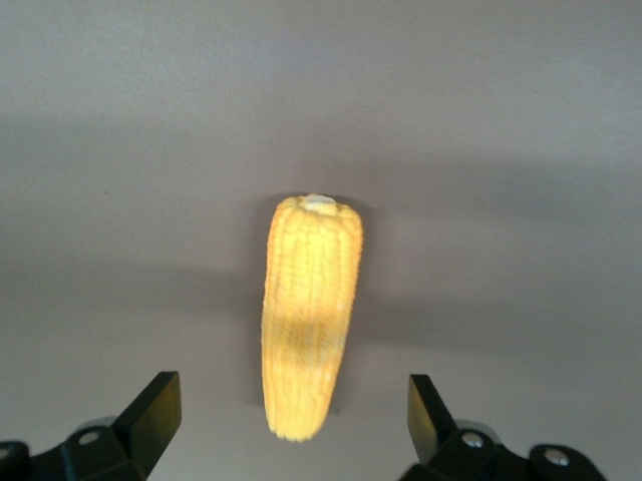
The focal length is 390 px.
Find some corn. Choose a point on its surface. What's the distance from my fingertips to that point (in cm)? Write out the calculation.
Where the fingertips would meet: pixel (297, 383), depth ≈ 16.4 cm
Corn: pixel (315, 239), depth ≈ 19.3 cm
Forward = object depth − fingertip depth = 19.3 − 16.4 = 2.9 cm
Right of the fingertips ≈ 0.7 cm
Down from the fingertips ≈ -6.1 cm
Total distance = √(forward² + right² + down²) = √(2.9² + 0.7² + (-6.1)²) = 6.8 cm
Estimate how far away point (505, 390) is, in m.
0.263
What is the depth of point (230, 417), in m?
0.280
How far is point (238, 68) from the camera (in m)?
0.207
